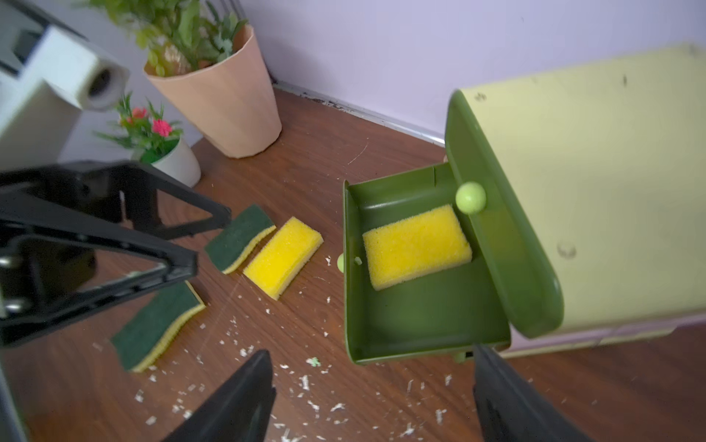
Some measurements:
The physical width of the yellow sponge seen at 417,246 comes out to 70 mm.
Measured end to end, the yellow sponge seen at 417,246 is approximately 118 mm.
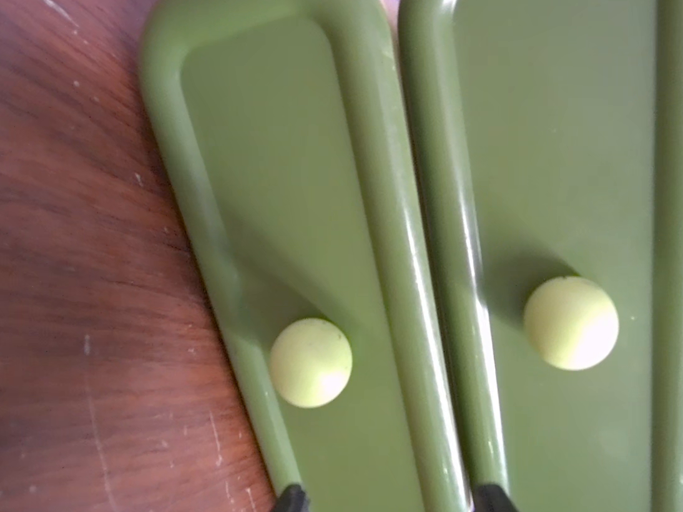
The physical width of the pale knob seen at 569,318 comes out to 23 mm.
